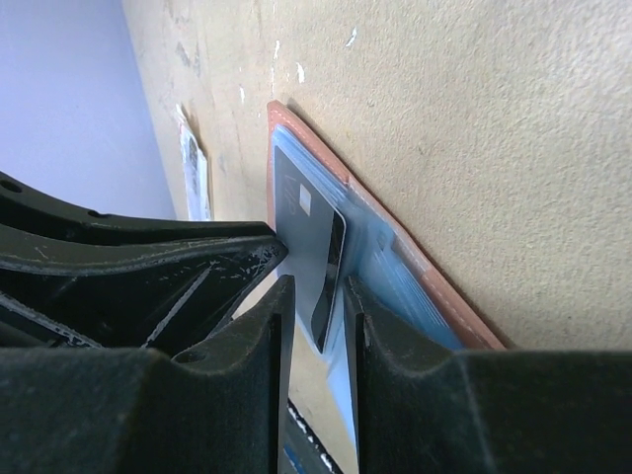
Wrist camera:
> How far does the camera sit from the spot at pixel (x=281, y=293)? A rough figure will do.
12cm.
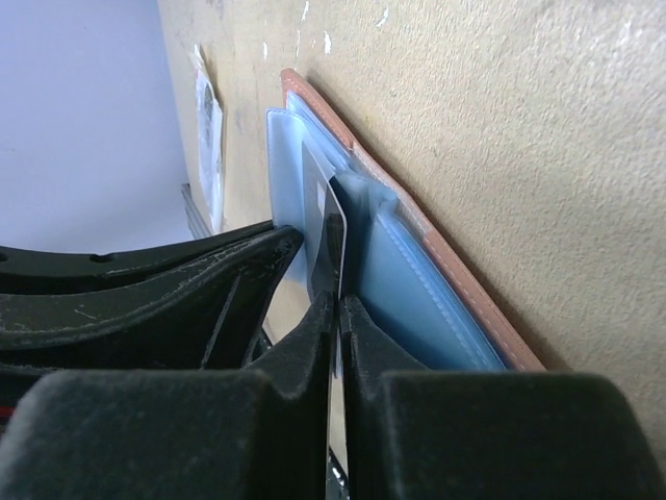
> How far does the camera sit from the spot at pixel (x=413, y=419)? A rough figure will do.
3cm.
